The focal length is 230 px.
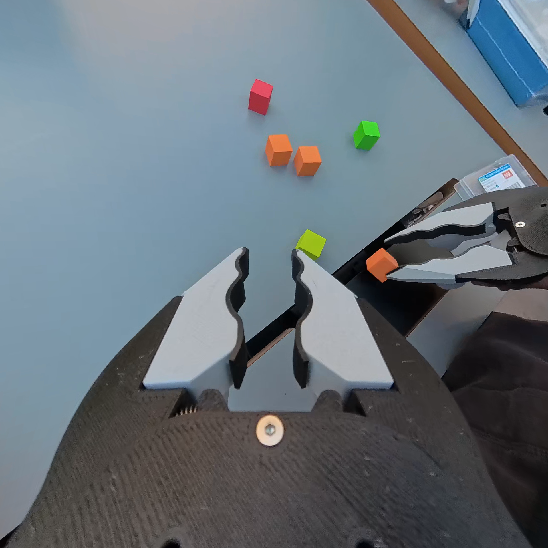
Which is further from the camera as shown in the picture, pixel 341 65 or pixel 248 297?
pixel 341 65

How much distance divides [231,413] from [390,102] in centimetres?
51.6

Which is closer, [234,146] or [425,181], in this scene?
[234,146]

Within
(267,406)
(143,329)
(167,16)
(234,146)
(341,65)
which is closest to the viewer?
(143,329)

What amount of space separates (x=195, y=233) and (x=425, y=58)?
0.571 meters

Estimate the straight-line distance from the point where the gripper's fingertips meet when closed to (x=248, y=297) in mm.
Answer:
111

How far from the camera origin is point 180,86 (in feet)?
1.004

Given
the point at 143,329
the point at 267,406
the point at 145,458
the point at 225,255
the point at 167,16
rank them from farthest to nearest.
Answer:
the point at 167,16, the point at 225,255, the point at 267,406, the point at 143,329, the point at 145,458

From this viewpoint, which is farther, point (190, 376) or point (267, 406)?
point (267, 406)

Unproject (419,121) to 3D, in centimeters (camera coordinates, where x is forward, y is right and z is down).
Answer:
(39.8, 25.3, -26.4)

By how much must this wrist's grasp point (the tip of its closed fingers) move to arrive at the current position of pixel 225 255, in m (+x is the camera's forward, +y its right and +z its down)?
(0.106, -0.055, -0.006)

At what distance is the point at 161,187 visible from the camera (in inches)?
10.35

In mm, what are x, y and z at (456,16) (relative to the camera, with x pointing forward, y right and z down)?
(486, 386, -544)

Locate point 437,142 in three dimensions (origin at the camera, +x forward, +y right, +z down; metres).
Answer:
(0.394, 0.280, -0.225)

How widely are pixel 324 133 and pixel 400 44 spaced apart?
310 millimetres

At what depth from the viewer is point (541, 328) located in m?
0.247

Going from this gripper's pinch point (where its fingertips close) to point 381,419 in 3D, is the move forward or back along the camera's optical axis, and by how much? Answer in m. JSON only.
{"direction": "back", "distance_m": 0.097}

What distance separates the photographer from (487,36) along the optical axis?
45.6 cm

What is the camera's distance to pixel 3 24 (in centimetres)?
27.1

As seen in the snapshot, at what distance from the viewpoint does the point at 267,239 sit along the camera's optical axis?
0.906 feet

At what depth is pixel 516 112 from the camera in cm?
44.0

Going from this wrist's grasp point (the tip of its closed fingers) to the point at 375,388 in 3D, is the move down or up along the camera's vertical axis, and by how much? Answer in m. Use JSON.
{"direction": "down", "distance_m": 0.046}

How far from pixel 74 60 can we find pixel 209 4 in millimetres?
226

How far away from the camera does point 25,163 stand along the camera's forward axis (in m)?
0.236

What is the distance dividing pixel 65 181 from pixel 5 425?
0.735 ft

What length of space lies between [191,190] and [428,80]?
50.2 centimetres

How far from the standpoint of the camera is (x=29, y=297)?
20.7cm
